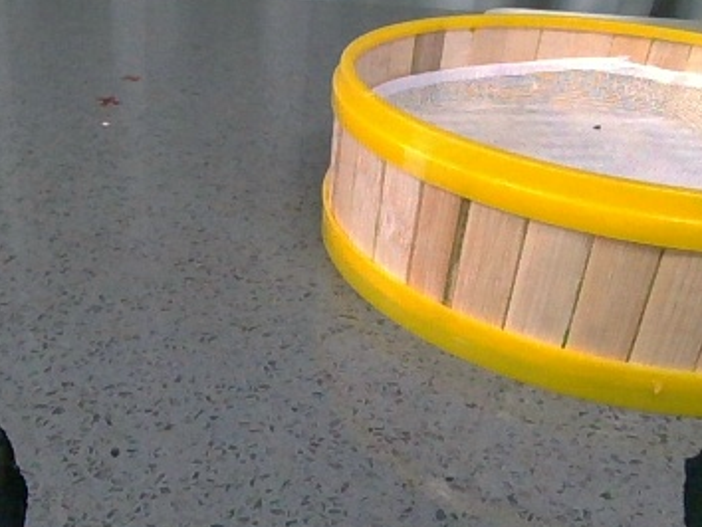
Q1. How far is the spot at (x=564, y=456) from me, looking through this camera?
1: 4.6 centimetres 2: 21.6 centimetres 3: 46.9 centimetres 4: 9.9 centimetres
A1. 2: 21.6 centimetres

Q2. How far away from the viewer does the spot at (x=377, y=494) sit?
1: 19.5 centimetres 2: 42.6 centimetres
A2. 1: 19.5 centimetres

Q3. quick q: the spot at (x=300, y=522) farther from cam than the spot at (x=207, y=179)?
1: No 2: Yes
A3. 1: No

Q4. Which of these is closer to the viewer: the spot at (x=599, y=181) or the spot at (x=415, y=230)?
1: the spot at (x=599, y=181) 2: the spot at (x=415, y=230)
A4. 1: the spot at (x=599, y=181)

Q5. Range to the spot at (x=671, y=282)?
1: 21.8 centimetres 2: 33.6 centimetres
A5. 1: 21.8 centimetres

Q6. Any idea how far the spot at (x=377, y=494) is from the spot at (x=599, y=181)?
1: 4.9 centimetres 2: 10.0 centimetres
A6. 2: 10.0 centimetres

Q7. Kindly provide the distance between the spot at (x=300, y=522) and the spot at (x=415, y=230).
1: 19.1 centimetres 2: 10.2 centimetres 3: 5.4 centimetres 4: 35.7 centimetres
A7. 2: 10.2 centimetres

